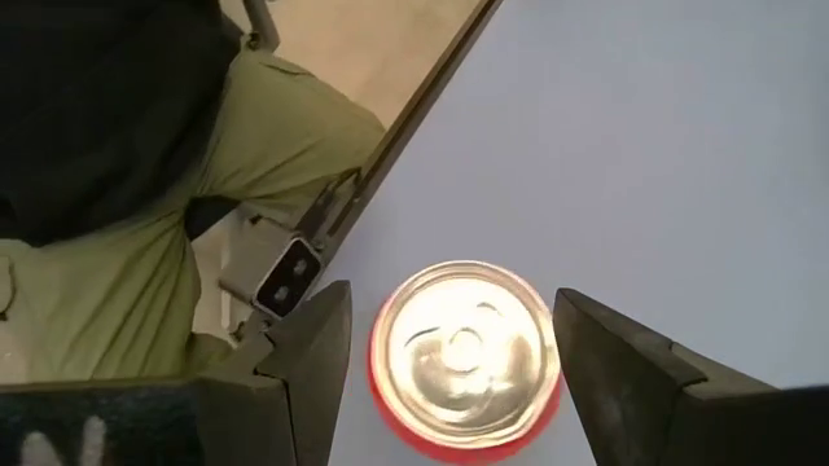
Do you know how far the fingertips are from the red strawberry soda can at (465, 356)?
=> approx. 2.2cm
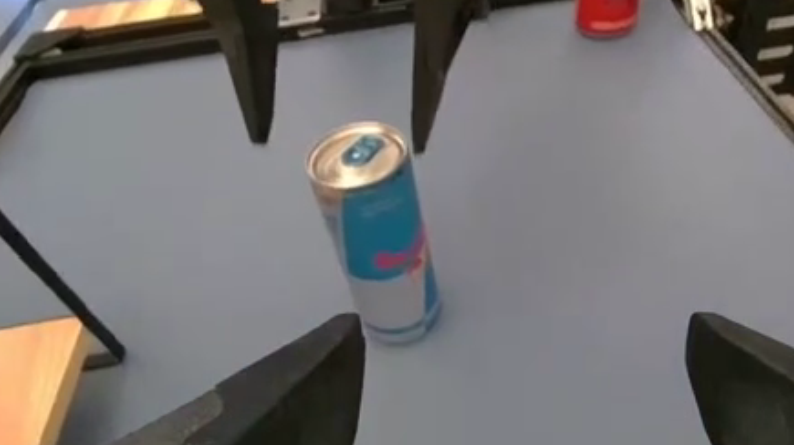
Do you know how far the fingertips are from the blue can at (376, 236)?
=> approx. 21.8cm
